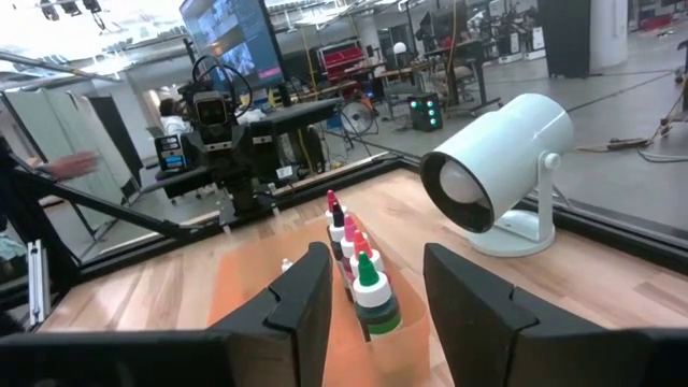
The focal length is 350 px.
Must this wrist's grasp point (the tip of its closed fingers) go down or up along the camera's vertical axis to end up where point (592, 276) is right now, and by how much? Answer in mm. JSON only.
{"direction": "down", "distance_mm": 62}

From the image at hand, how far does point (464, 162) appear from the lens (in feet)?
1.145

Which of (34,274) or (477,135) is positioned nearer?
(477,135)

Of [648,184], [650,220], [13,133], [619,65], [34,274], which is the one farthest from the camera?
[619,65]

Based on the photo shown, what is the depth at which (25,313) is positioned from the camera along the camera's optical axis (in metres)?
0.604

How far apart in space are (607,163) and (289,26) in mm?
3726

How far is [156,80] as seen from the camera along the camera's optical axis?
4538 mm

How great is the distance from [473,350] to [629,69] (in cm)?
551.0

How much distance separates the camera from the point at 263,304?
68 mm

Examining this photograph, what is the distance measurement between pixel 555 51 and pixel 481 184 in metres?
5.161

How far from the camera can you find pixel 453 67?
4710 mm

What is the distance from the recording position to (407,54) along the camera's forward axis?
4.803 meters

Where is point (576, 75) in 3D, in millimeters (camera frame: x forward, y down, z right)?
(4429, -1539, 2964)

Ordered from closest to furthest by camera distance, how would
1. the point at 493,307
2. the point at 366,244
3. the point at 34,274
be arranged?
the point at 493,307 < the point at 366,244 < the point at 34,274

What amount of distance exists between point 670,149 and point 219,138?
3196mm

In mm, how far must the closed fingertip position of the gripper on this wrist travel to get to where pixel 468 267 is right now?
31

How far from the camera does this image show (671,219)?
180.1 centimetres

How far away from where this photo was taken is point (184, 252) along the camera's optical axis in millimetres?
682

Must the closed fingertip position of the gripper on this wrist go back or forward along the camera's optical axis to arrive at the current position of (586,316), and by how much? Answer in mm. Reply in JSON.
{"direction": "forward", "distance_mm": 193}

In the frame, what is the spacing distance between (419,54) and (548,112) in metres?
4.847

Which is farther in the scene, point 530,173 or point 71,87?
point 71,87

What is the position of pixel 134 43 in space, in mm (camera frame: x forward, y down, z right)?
(4337, -1911, -2638)

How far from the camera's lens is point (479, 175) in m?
0.344

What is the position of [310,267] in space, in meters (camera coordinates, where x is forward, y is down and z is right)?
(0.087, 0.018, -0.009)

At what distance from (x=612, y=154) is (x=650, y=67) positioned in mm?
2174

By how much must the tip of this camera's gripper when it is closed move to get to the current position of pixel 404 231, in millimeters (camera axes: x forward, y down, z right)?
(424, 36, 80)

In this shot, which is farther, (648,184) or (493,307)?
(648,184)
